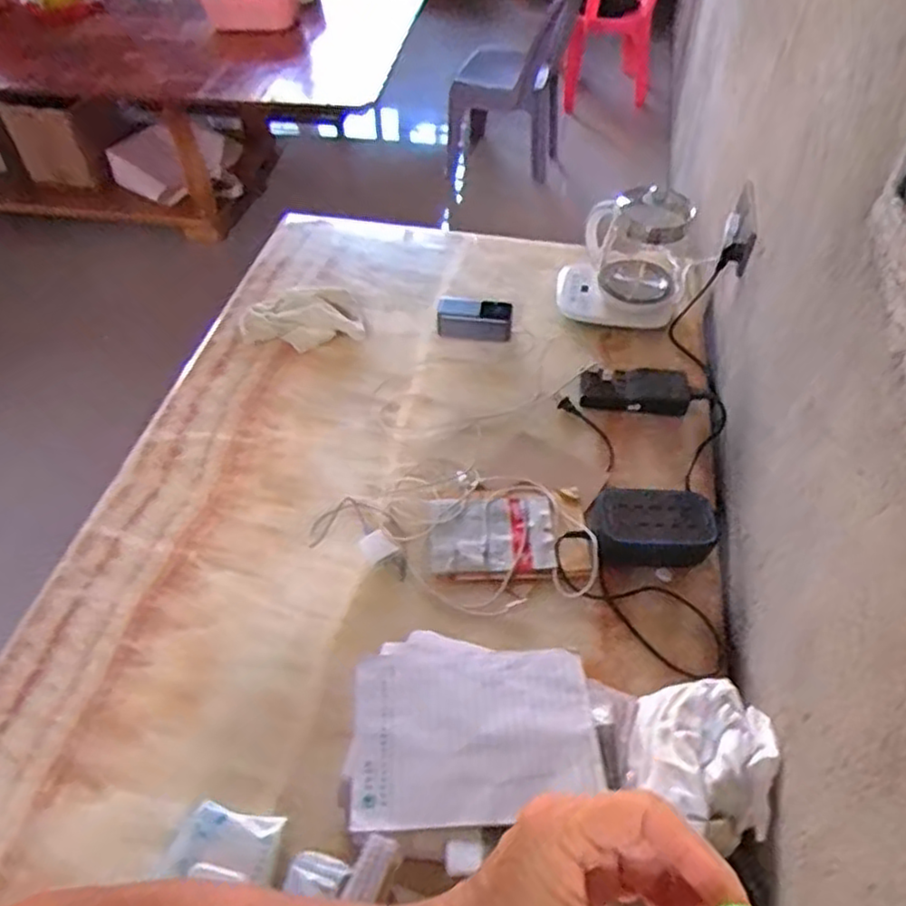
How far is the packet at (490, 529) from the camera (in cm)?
95.3
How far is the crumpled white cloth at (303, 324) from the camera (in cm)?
124.9
